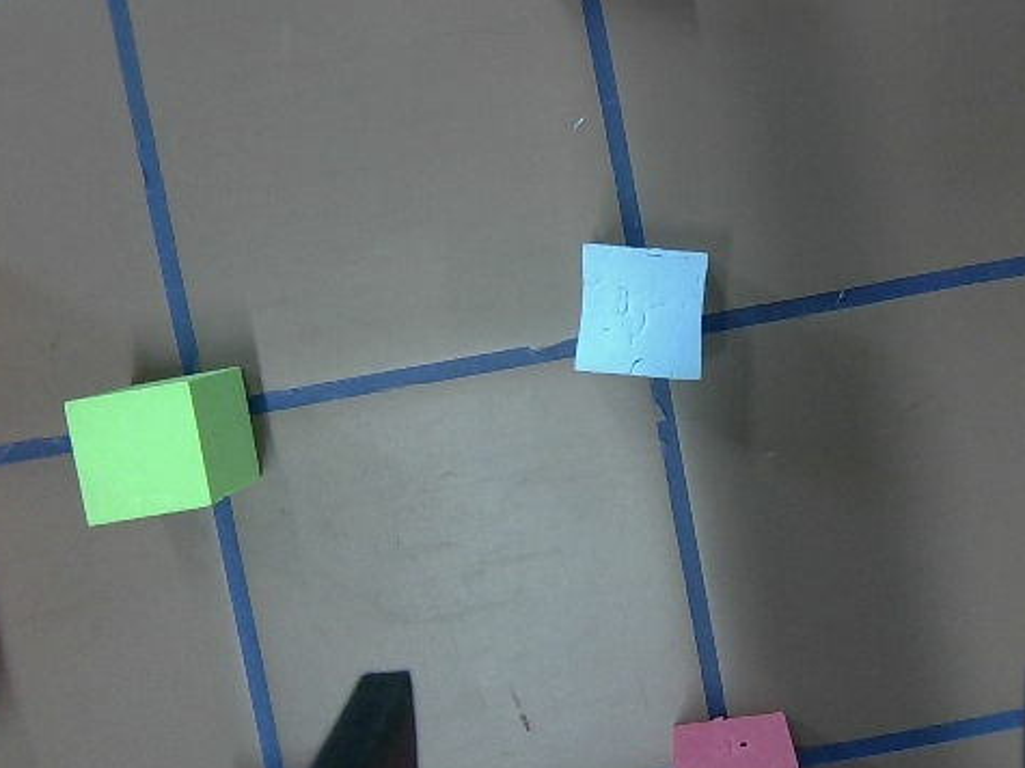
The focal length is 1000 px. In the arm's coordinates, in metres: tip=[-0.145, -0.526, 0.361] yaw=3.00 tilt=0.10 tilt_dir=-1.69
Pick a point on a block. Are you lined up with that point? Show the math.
Block: pixel (167, 445)
Going straight down, the gripper lands at: (668, 429)
Gap right in the image ≈ -0.237 m
Gap up in the image ≈ 0.005 m
Image right, in the arm's axes = (cos(yaw), sin(yaw)) = (cos(3.00), sin(3.00)) = (-0.990, 0.141)
Image up, in the arm's axes = (-sin(yaw), cos(yaw)) = (-0.141, -0.990)
Move = gap right × image right + gap up × image up = -0.237 × (-0.990, 0.141) + 0.005 × (-0.141, -0.990) = (0.234, -0.038) m
Goal = tip + move = (-0.145, -0.526) + (0.234, -0.038) = (0.089, -0.564) m
Length of the move = √(0.234² + (-0.038)²) = 0.237 m
Lined up (within 0.02 m)? 0.237 ≥ 0.02, so no
